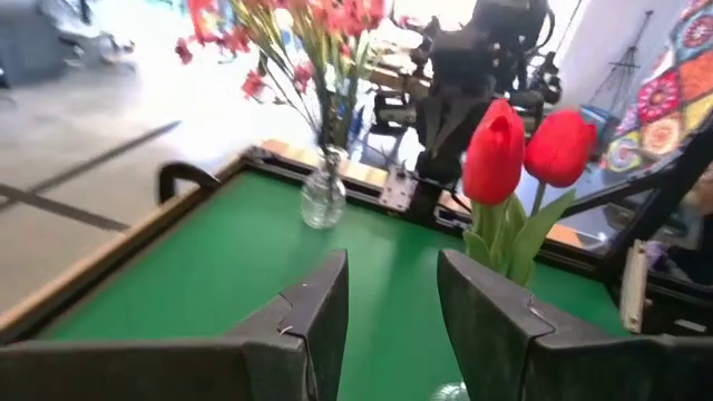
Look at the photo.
The surface at (46, 130) lies at roughly 218.6 cm from the camera.
The surface at (71, 110) lies at roughly 245.3 cm from the camera.
The surface at (243, 194) lies at roughly 64.8 cm from the camera.
The surface at (527, 230) lies at roughly 23.2 cm from the camera.
The surface at (149, 255) lies at roughly 48.0 cm from the camera.
The surface at (274, 281) lies at roughly 49.5 cm from the camera.
